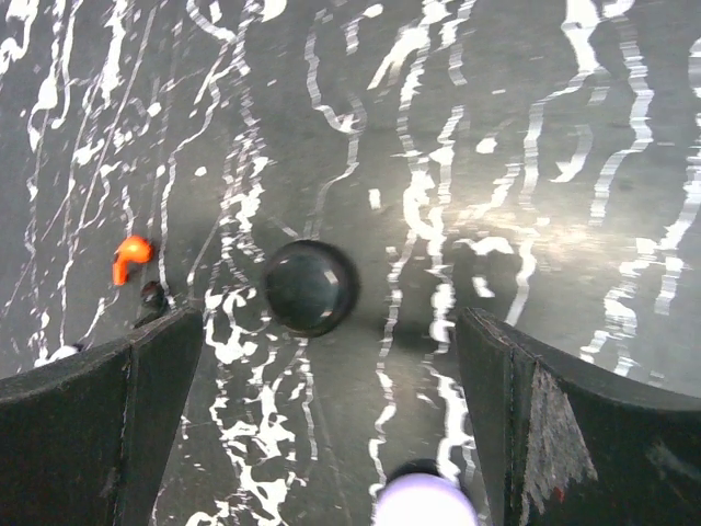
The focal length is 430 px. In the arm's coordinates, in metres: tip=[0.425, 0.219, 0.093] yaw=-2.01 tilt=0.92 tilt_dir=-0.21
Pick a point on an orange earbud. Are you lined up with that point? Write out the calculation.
Orange earbud: pixel (135, 249)
Spot straight below the gripper: (374, 300)
Error right in the picture ~ -0.136 m
Error up in the picture ~ 0.028 m
Picture right, in the arm's axes = (cos(yaw), sin(yaw)) = (cos(-2.01), sin(-2.01)) = (-0.425, -0.905)
Picture up, in the arm's axes = (-sin(yaw), cos(yaw)) = (0.905, -0.425)
Move = error right * picture right + error up * picture up = -0.136 * (-0.425, -0.905) + 0.028 * (0.905, -0.425) = (0.083, 0.111) m
New position = tip + move = (0.425, 0.219) + (0.083, 0.111) = (0.508, 0.330) m
Length of the move = sqrt(0.083**2 + 0.111**2) = 0.139 m
Lined up (within 0.02 m)? 0.139 >= 0.02, so no
